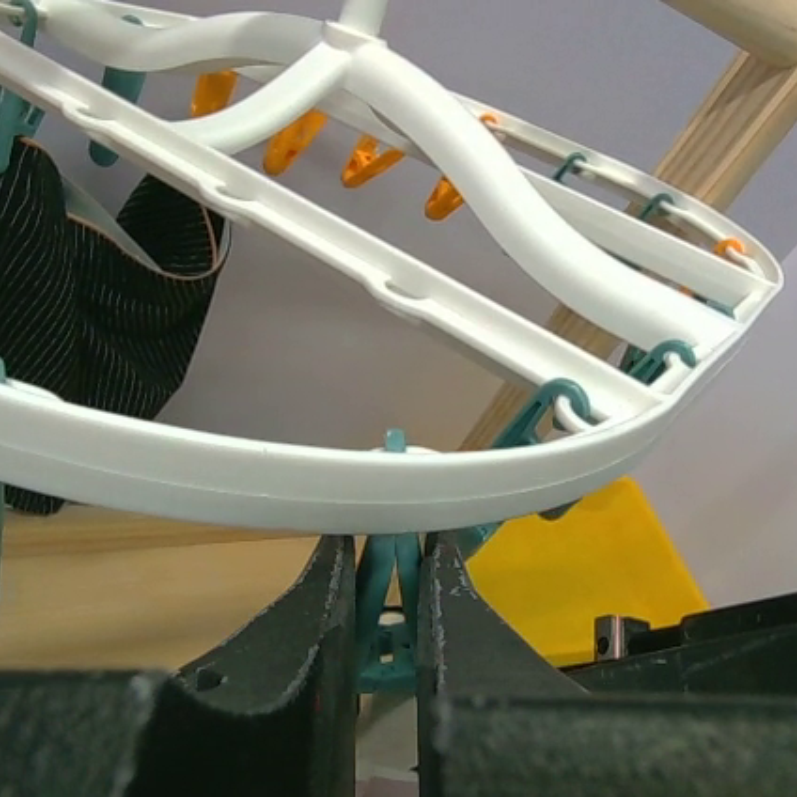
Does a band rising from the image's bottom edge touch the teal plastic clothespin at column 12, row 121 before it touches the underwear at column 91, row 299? no
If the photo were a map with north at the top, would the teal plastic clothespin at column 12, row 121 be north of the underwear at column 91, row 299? yes
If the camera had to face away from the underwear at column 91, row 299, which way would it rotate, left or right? right
